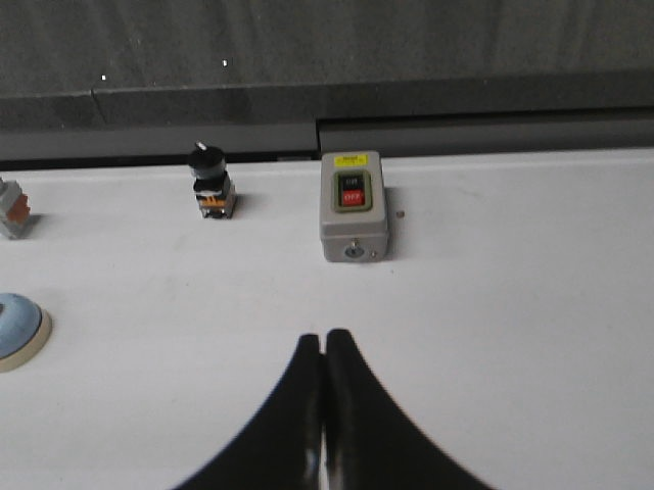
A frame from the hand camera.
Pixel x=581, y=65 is 10 cm above the table.
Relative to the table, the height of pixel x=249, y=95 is 9 cm.
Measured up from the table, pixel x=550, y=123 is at 3 cm.
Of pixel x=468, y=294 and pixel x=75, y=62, pixel x=75, y=62 is higher.
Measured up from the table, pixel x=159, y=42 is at 10 cm.
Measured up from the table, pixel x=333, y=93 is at 9 cm.
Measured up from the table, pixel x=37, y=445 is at 0 cm.
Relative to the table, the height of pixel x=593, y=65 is 10 cm.
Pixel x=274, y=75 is 10 cm above the table.
